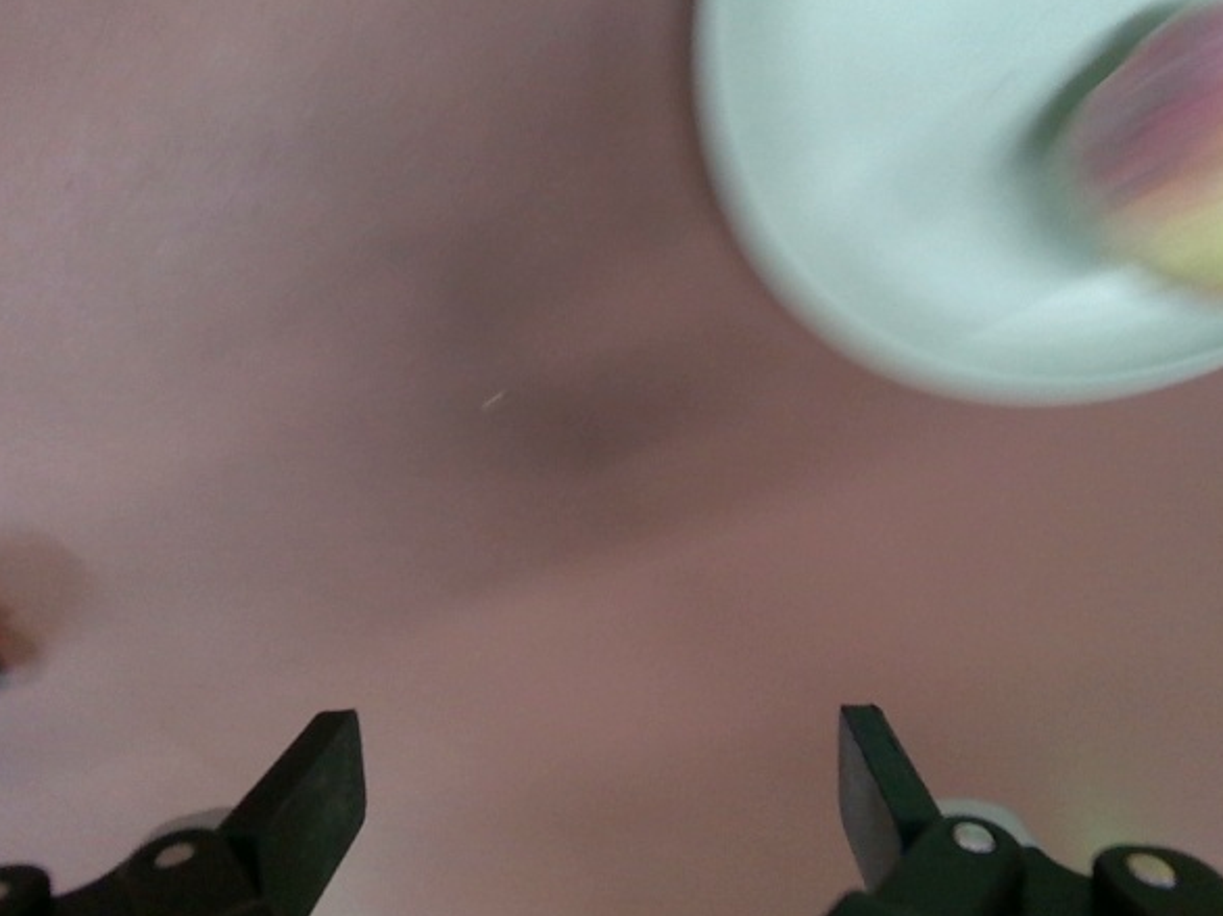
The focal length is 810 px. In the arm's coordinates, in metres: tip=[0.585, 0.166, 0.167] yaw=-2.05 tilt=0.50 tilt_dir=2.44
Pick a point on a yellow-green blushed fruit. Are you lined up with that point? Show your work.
Yellow-green blushed fruit: at (1211, 153)
Where the gripper would land: (674, 329)
Offset right in the picture ≈ 0.134 m
Offset up in the picture ≈ 0.087 m
Picture right, in the arm's axes = (cos(yaw), sin(yaw)) = (cos(-2.05), sin(-2.05)) = (-0.461, -0.887)
Picture up, in the arm's axes = (-sin(yaw), cos(yaw)) = (0.887, -0.461)
Move = offset right × picture right + offset up × picture up = 0.134 × (-0.461, -0.887) + 0.087 × (0.887, -0.461) = (0.015, -0.159) m
New position = tip + move = (0.585, 0.166) + (0.015, -0.159) = (0.600, 0.007) m
Length of the move = √(0.015² + (-0.159)²) = 0.160 m
Lined up (within 0.02 m)? 0.160 ≥ 0.02, so no
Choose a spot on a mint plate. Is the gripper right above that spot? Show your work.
Mint plate: at (879, 134)
Where the gripper would land: (674, 329)
Offset right in the picture ≈ 0.064 m
Offset up in the picture ≈ 0.074 m
Picture right, in the arm's axes = (cos(yaw), sin(yaw)) = (cos(-2.05), sin(-2.05)) = (-0.461, -0.887)
Picture up, in the arm's axes = (-sin(yaw), cos(yaw)) = (0.887, -0.461)
Move = offset right × picture right + offset up × picture up = 0.064 × (-0.461, -0.887) + 0.074 × (0.887, -0.461) = (0.036, -0.091) m
New position = tip + move = (0.585, 0.166) + (0.036, -0.091) = (0.621, 0.075) m
Length of the move = √(0.036² + (-0.091)²) = 0.098 m
Lined up (within 0.02 m)? 0.098 ≥ 0.02, so no
